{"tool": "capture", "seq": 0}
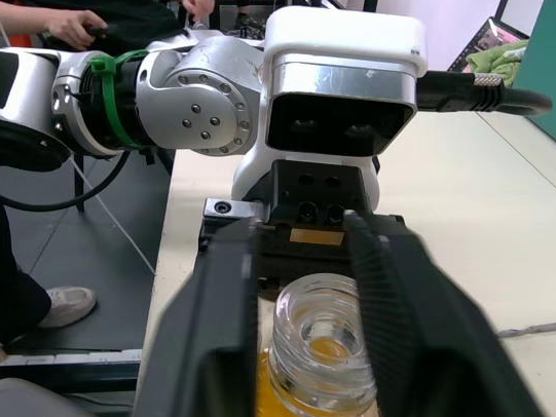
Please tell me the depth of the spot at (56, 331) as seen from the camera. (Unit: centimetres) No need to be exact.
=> Looks like 103 centimeters.
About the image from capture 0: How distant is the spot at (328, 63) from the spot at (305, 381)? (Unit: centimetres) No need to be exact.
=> About 8 centimeters.
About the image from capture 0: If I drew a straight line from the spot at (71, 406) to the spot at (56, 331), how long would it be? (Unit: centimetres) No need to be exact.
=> Looks like 78 centimeters.
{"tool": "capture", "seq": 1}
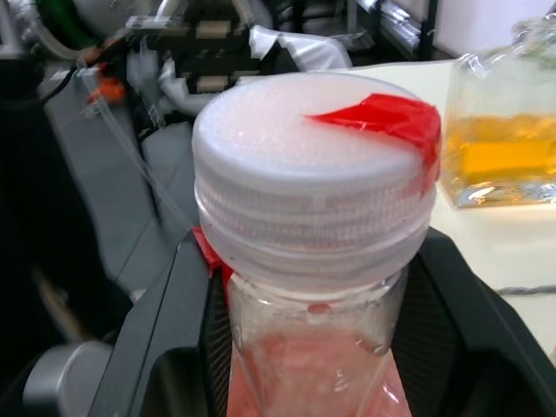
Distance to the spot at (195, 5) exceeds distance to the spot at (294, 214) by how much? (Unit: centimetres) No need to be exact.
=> 17 centimeters more distance.
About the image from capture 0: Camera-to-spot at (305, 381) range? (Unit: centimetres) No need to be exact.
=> 10 centimeters or so.
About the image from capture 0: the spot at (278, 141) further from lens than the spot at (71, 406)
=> no
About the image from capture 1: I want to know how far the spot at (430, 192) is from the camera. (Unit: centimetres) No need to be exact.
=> It's roughly 6 centimeters from the lens.
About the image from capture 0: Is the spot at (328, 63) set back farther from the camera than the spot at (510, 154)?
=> no
